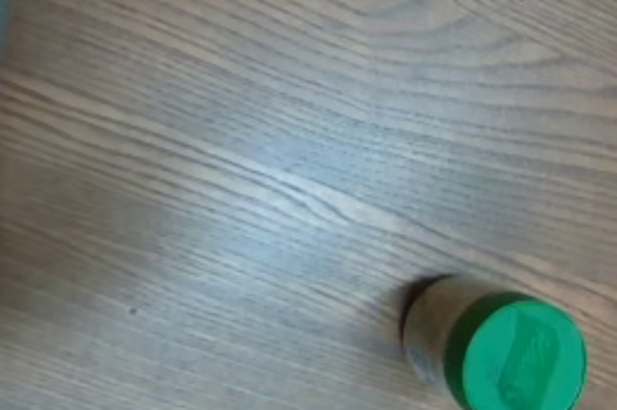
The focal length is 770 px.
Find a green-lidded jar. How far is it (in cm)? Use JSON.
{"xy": [492, 342], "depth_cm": 36.0}
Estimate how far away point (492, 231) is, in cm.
45.0
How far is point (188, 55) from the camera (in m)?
0.408
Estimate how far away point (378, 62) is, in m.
0.430
